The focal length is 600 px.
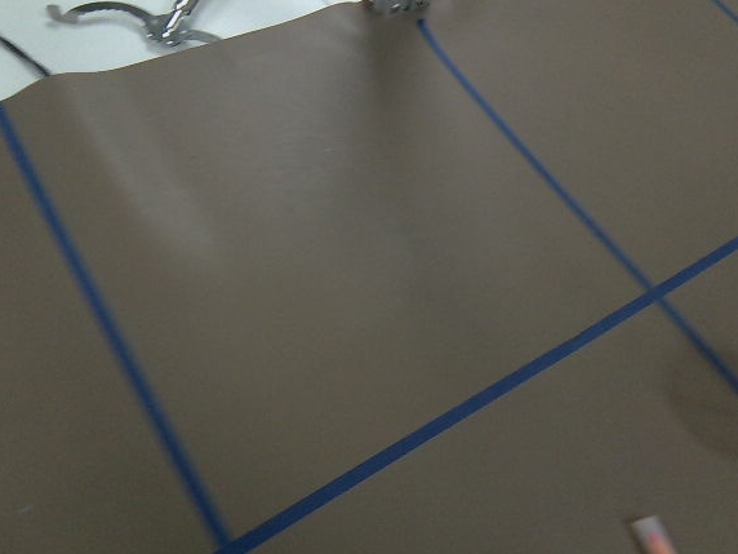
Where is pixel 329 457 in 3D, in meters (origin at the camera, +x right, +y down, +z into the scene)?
(-0.026, 0.121, 0.402)

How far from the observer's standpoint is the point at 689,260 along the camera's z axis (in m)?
0.484

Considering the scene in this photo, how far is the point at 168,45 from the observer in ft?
2.118

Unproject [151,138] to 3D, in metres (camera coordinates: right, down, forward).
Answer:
(-0.179, -0.114, 0.488)

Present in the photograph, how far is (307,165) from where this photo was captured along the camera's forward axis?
490mm

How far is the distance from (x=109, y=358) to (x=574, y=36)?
0.497 meters

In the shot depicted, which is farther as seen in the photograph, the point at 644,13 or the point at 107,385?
the point at 644,13

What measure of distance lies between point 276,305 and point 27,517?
0.682 feet

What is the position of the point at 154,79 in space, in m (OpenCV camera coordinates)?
(-0.186, -0.171, 0.511)

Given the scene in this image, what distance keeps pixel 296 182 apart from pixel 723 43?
440 millimetres

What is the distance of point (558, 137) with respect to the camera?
1.711 feet

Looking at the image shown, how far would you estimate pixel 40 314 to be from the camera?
42.3cm

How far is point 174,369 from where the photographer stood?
16.39 inches

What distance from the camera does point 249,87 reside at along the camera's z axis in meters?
0.516

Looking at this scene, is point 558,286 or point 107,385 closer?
point 107,385

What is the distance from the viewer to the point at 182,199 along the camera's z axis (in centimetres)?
46.8

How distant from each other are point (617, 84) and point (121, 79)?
0.442 meters

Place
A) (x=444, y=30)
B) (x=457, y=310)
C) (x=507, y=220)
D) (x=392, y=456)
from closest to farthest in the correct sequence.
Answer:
1. (x=392, y=456)
2. (x=457, y=310)
3. (x=507, y=220)
4. (x=444, y=30)

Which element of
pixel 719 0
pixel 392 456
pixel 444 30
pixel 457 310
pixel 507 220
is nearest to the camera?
pixel 392 456

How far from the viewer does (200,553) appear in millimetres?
373

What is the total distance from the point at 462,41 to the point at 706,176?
24.4 cm

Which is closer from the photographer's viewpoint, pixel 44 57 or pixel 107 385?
pixel 107 385

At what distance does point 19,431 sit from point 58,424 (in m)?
0.025
